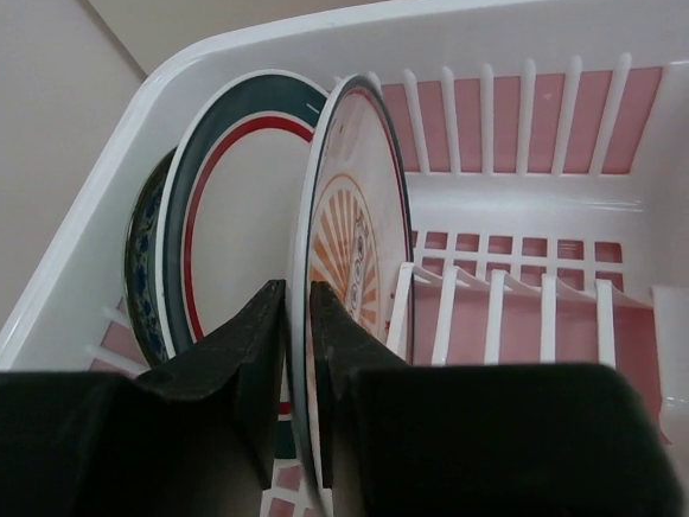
Which side of the jaws is the plate at (352, 243) on in the picture, left or right? -> Right
Considering only straight-line distance, is the pale pink dish rack at (537, 96) more than 3.8 inches from the gripper's fingertips? Yes or no? -> Yes
is the pale pink dish rack at (537, 96) down or up from the plate at (352, 243) in the photo? one word answer -> Up
With a forward move of 3 inches, do the fingertips end up beyond where they'd be level with the plate at (352, 243)? Yes or no? -> Yes
